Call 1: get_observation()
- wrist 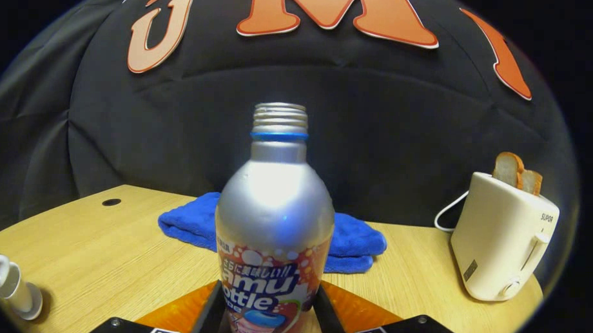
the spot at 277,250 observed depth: 3 in
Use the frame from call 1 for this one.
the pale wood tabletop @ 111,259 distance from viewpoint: 7 in
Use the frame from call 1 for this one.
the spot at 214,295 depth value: 4 in
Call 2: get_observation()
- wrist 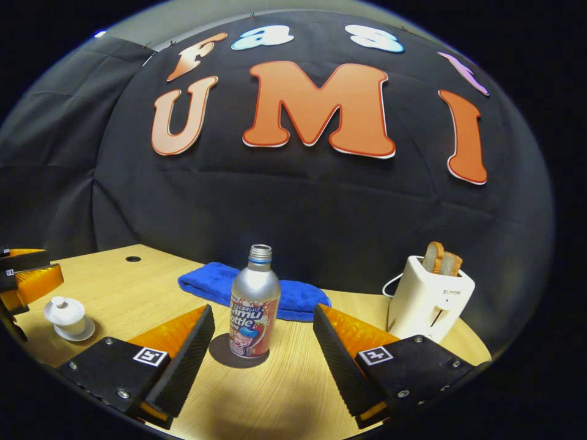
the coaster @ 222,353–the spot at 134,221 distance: 26 in
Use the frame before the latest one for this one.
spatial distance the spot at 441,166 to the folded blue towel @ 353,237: 9 in
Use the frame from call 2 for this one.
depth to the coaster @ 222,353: 9 in
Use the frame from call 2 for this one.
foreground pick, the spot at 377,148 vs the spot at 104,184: the spot at 377,148
